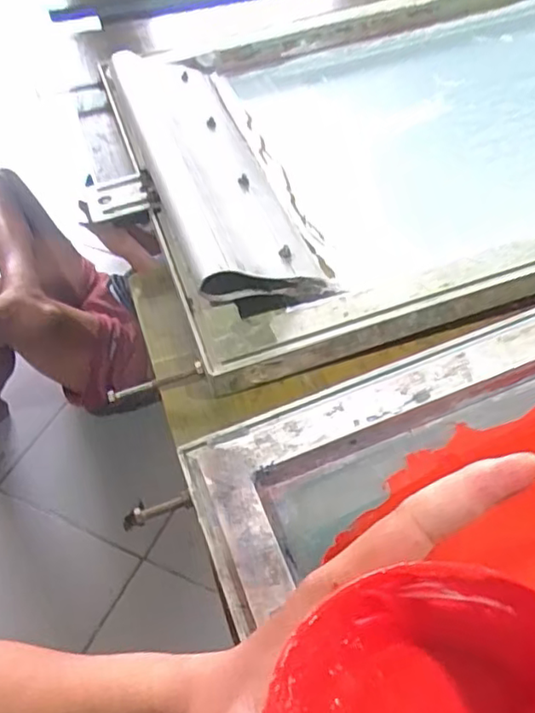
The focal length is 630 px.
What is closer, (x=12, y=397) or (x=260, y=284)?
(x=260, y=284)

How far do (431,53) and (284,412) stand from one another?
0.52m

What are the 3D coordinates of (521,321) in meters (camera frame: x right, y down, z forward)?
(0.163, -0.022, 0.397)

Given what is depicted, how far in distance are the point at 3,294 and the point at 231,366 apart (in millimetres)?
844

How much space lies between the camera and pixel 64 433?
1.55m

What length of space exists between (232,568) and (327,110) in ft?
1.57

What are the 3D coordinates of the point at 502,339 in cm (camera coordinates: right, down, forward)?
(14.9, -1.1, 39.2)

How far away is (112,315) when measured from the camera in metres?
1.45

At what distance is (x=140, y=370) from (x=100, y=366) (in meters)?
0.08

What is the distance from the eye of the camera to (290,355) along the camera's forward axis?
0.42 metres

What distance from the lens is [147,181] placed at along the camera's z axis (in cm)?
54.0

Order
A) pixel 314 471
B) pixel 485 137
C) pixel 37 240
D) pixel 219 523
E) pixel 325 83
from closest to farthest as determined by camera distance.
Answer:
1. pixel 219 523
2. pixel 314 471
3. pixel 485 137
4. pixel 325 83
5. pixel 37 240

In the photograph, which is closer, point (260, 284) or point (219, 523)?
point (219, 523)

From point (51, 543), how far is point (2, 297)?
59.9cm

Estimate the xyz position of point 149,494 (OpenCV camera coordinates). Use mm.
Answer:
(-269, 315, 1423)

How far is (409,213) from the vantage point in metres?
0.55

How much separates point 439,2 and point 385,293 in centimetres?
48.8

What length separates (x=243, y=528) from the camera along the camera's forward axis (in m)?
0.34

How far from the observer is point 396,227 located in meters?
0.55

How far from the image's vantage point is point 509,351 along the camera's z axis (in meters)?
0.39

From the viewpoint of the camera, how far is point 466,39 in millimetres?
712

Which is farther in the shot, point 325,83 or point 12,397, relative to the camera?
point 12,397

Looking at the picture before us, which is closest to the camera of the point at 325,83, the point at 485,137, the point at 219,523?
the point at 219,523
